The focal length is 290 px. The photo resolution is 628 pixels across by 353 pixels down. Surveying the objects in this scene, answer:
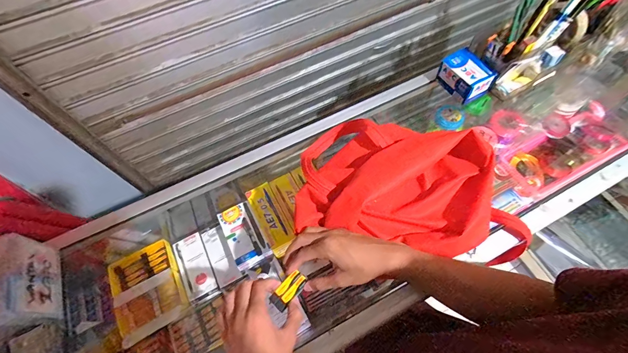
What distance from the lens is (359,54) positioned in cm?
97.6

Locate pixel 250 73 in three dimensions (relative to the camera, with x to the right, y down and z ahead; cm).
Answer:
(-17.9, -29.2, 82.8)

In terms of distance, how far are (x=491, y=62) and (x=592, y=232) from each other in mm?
871

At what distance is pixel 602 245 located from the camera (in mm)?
1006

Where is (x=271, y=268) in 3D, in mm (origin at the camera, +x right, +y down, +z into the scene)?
(-91, 198, 632)

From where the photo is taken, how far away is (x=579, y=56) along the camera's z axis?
0.595m

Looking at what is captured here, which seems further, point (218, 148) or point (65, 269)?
point (218, 148)

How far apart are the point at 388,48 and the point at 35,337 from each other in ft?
3.628

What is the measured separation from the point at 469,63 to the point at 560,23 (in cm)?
16.0

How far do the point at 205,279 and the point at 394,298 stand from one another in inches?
16.81

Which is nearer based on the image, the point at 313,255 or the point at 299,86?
the point at 313,255

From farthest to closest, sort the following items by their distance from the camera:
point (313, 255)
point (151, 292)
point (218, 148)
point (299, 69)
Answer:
point (218, 148) → point (299, 69) → point (151, 292) → point (313, 255)

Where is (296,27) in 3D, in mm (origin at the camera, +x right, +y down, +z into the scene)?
(-46, -392, 772)

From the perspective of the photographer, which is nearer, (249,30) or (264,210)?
(264,210)

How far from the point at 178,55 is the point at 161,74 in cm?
6.6

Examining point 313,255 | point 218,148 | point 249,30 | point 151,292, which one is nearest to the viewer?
point 313,255

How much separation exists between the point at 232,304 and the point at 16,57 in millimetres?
616

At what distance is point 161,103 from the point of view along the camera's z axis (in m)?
0.775

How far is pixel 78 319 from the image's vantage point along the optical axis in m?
0.616

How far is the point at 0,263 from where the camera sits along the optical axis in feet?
1.320

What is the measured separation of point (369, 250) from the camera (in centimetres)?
39.8

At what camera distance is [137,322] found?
59.3 centimetres

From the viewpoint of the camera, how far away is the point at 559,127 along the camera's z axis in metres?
0.752
